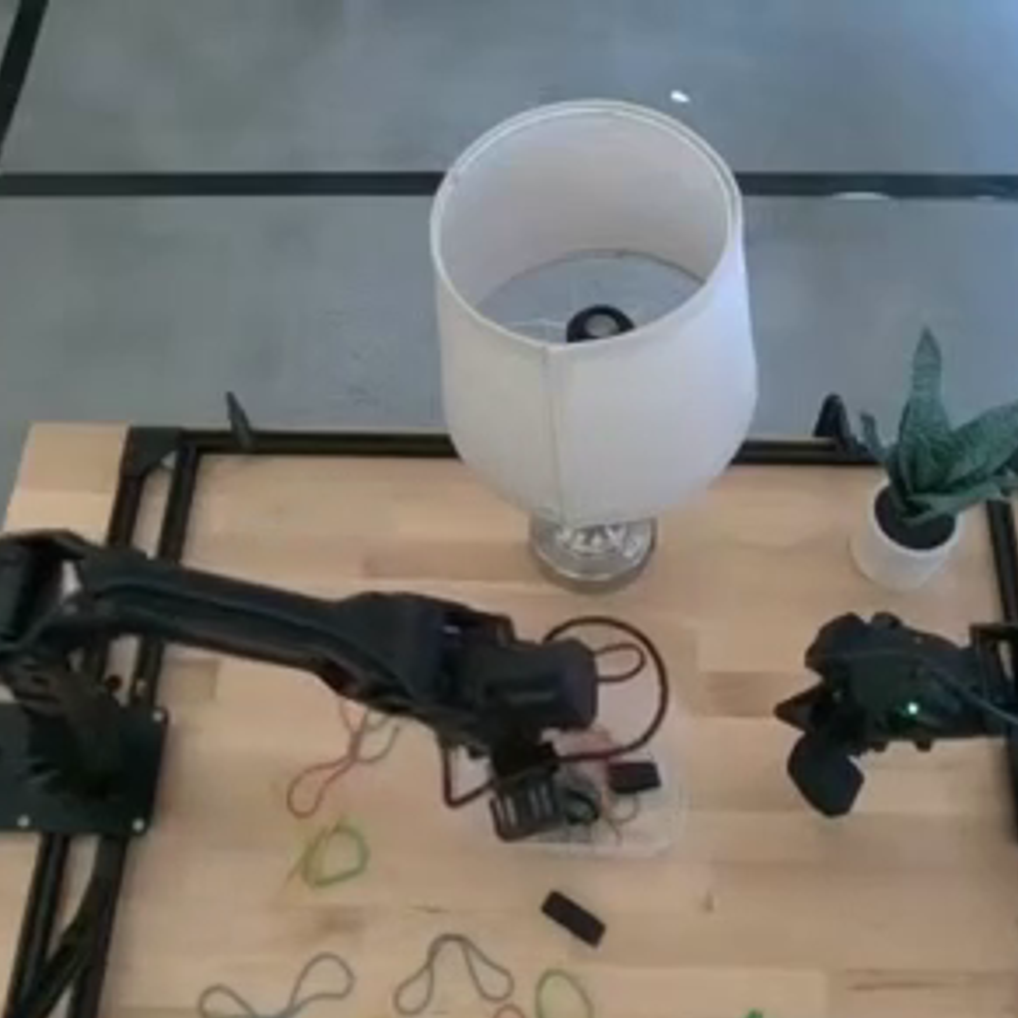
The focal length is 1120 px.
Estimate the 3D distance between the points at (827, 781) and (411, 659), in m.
0.344
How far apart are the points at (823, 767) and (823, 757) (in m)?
0.008
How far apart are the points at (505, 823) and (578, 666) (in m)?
0.157
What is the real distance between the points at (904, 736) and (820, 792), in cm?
7.9
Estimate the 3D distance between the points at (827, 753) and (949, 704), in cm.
11.0
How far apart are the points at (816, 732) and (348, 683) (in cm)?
37.0
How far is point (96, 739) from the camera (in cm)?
90.5
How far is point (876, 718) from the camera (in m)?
0.869
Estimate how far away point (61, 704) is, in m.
0.819
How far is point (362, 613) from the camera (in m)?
0.717
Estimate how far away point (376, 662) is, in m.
0.707
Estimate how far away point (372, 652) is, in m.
0.709
